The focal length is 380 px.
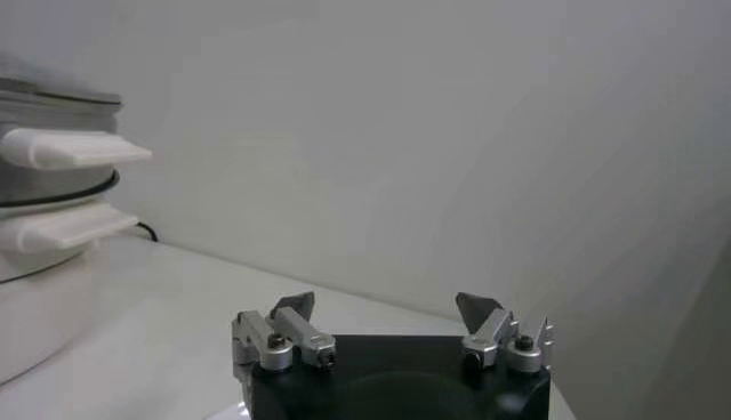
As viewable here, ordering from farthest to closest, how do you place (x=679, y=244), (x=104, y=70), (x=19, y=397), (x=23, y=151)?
1. (x=104, y=70)
2. (x=679, y=244)
3. (x=19, y=397)
4. (x=23, y=151)

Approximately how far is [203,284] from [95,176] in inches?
9.15

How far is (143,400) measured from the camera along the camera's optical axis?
0.994ft

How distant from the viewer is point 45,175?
0.847ft

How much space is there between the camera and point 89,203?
29.8cm

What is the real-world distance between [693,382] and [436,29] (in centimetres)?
62.6

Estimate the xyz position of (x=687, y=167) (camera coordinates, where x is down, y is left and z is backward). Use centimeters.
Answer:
(-5.8, -41.7, -48.7)

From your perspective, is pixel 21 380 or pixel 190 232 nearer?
pixel 21 380

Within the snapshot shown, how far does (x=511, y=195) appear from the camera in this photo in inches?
20.59

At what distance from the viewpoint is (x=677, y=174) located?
19.29 inches

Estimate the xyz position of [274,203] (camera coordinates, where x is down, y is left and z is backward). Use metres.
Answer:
(-0.012, 0.145, -0.569)

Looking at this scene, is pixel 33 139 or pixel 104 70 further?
pixel 104 70

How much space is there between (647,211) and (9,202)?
665 millimetres

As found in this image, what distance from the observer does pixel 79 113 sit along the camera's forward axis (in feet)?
0.881

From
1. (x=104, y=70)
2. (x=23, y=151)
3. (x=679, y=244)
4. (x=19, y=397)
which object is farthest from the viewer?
(x=104, y=70)

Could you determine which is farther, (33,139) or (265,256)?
(265,256)

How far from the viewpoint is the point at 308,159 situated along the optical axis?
550mm

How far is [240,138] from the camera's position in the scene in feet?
1.827

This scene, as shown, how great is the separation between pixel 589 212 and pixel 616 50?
8.30 inches

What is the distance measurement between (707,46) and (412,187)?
15.81 inches

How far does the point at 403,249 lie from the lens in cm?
55.8

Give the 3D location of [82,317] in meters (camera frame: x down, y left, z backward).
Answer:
(0.096, 0.260, -0.336)

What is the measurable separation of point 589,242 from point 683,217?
12.2 centimetres
